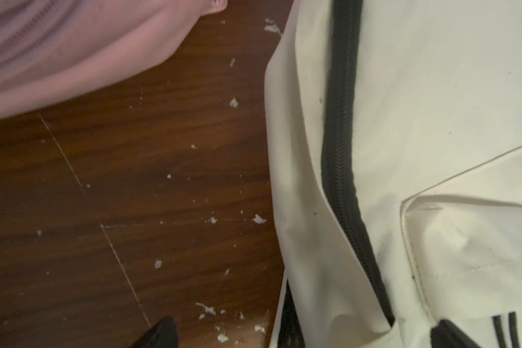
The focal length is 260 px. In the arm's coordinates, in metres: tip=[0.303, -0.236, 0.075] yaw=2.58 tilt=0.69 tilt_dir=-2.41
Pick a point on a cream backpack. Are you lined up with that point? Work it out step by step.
Cream backpack: pixel (496, 80)
Where the gripper would land if lowered vertically: (276, 274)
Offset right in the picture ≈ 0.114 m
Offset up in the picture ≈ 0.100 m
Picture right, in the arm's axes = (cos(yaw), sin(yaw)) = (cos(2.58), sin(2.58)) = (-0.846, 0.533)
Picture up, in the arm's axes = (-sin(yaw), cos(yaw)) = (-0.533, -0.846)
Move = offset right × picture right + offset up × picture up = 0.114 × (-0.846, 0.533) + 0.100 × (-0.533, -0.846) = (-0.150, -0.024) m
Goal = tip + move = (0.303, -0.236) + (-0.150, -0.024) = (0.153, -0.260) m
Length of the move = √((-0.150)² + (-0.024)²) = 0.152 m
Lined up (within 0.02 m)? 0.152 ≥ 0.02, so no
